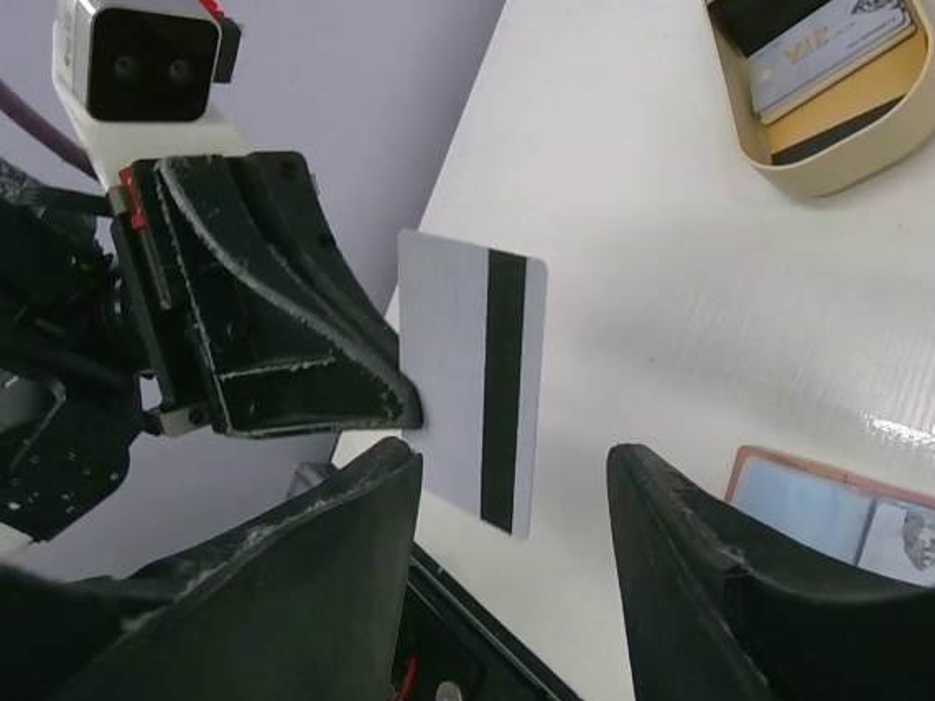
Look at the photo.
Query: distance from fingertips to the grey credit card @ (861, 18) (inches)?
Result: 13.6 inches.
